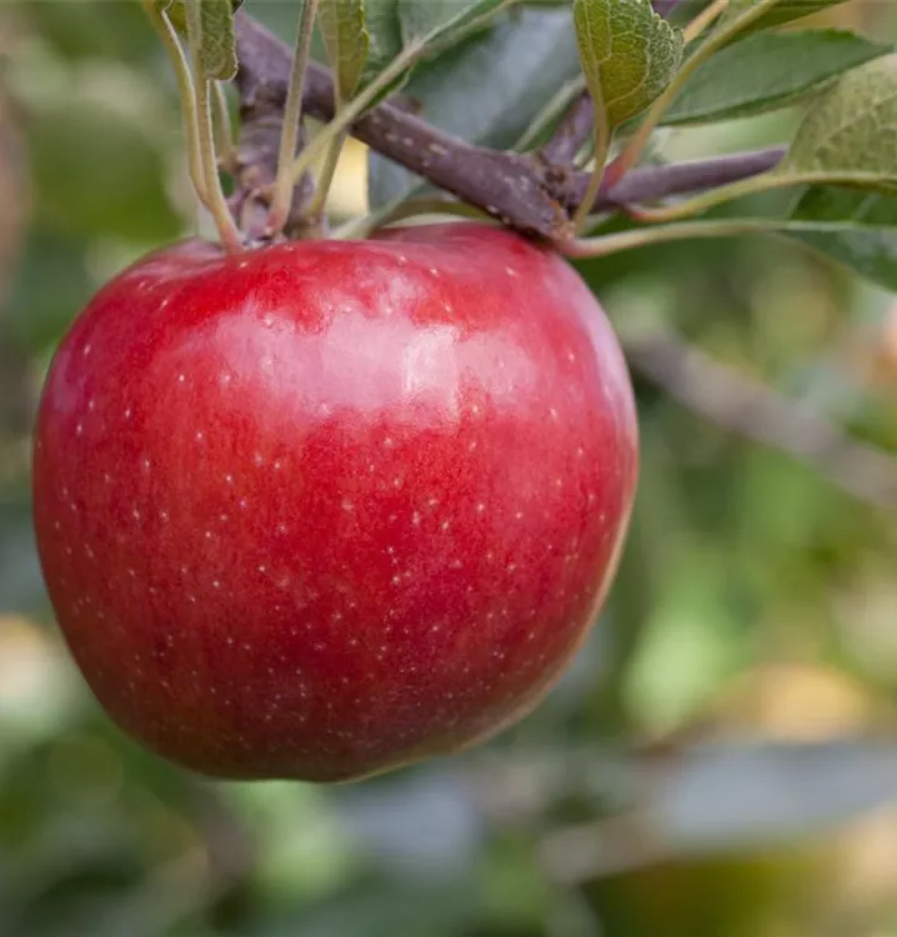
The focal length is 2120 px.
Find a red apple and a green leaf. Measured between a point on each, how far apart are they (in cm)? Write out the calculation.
Red apple: pixel (334, 494), depth ≈ 25.6 cm
Green leaf: pixel (768, 74), depth ≈ 29.3 cm
Offset across the image ≈ 8.2 cm
Depth offset = 29.3 − 25.6 = 3.7 cm
Total distance = √(offset across the image² + depth offset²) = √(8.2² + 3.7²) = 9.0 cm
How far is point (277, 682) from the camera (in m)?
0.269
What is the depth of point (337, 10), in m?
0.260
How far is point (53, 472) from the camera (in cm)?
27.4
